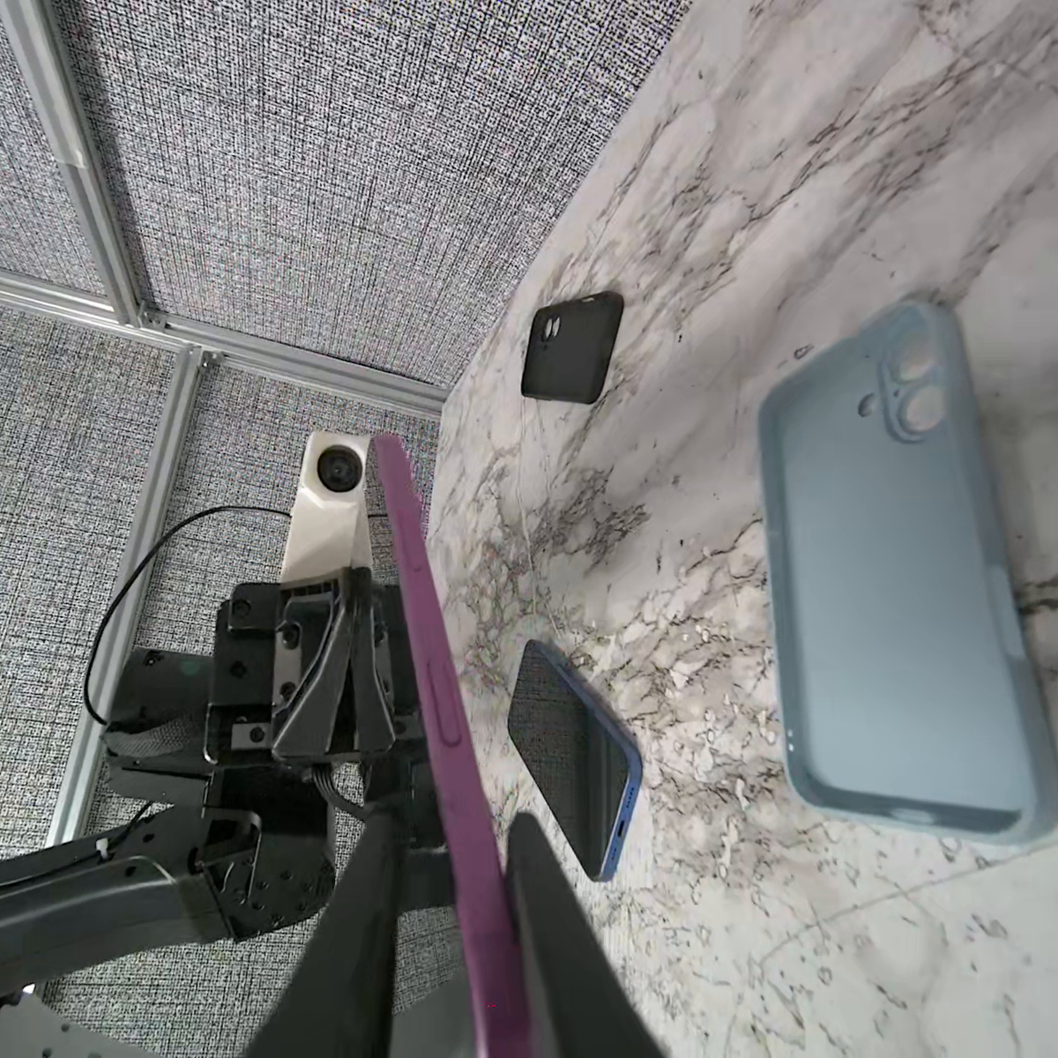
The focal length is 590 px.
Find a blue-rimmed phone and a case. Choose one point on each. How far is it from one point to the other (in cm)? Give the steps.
Blue-rimmed phone: at (574, 761), depth ~ 33.9 cm
Case: at (902, 622), depth ~ 18.4 cm
Offset across the image ~ 12.4 cm
Depth offset = 33.9 - 18.4 = 15.5 cm
Distance = sqrt(offset across the image**2 + depth offset**2) = sqrt(12.4**2 + 15.5**2) = 19.8 cm
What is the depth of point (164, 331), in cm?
87.0
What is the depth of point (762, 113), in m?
0.30
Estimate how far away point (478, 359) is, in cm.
76.8
